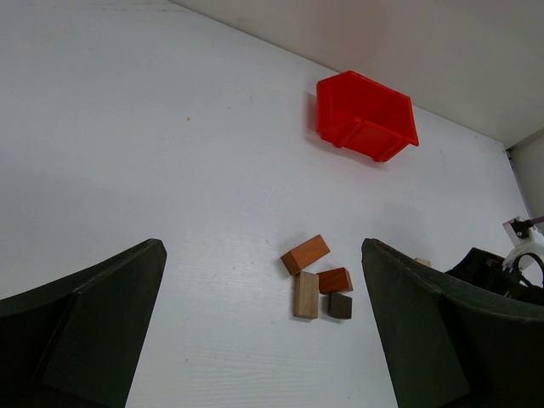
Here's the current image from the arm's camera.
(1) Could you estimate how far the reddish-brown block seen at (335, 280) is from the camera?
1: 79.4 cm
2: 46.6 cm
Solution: 2
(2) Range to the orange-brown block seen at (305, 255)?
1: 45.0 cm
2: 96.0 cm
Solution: 1
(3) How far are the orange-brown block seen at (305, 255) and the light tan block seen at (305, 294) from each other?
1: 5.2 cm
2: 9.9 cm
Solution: 1
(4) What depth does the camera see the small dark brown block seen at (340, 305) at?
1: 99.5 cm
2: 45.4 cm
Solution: 2
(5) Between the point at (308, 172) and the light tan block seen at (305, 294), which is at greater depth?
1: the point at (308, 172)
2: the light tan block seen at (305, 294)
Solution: 1
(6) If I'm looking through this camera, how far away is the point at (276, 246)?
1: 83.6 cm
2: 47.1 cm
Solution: 2
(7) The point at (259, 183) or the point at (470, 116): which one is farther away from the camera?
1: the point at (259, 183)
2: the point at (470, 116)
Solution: 2
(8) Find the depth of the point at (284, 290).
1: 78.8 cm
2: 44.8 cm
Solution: 2
